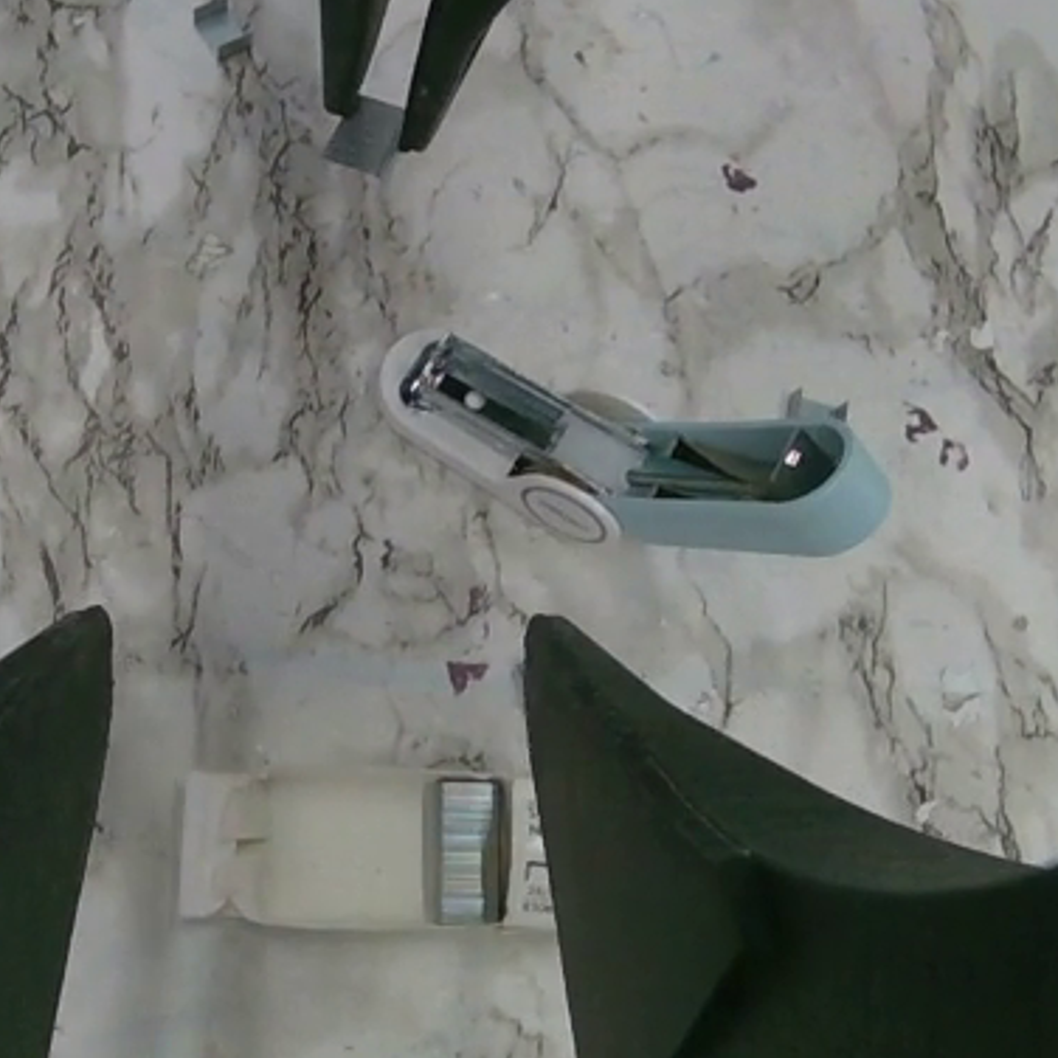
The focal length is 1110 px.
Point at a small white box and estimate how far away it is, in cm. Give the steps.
Pixel: (358, 848)
Edge pixels: (365, 769), (365, 929)
Size in the image = 929 - 769 = 160 px
Real size ≈ 3.2 cm
Depth = focal length * real size / size in the image = 1110 * 3.2 / 160 = 22.2 cm
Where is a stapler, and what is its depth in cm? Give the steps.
Pixel: (626, 457)
Edge pixels: (387, 414), (891, 501)
Size in the image = sqrt((891 - 387)^2 + (501 - 414)^2) = 511 px
Real size ≈ 10.8 cm
Depth = focal length * real size / size in the image = 1110 * 10.8 / 511 = 23.5 cm
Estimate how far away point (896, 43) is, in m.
0.313
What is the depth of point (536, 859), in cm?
21.8
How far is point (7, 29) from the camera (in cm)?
27.5
